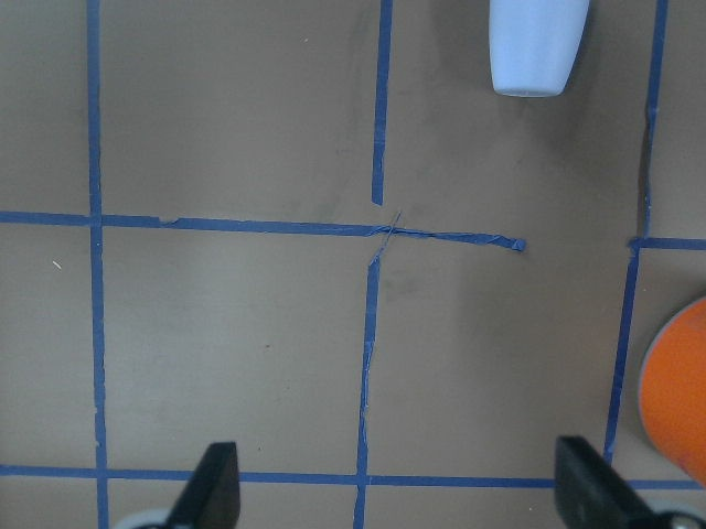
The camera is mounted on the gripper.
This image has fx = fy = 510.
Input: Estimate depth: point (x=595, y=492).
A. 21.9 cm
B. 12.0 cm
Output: B. 12.0 cm
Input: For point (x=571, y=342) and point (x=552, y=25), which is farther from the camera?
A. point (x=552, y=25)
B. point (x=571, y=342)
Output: B. point (x=571, y=342)
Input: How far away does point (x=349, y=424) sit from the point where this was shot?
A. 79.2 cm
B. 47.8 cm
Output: B. 47.8 cm
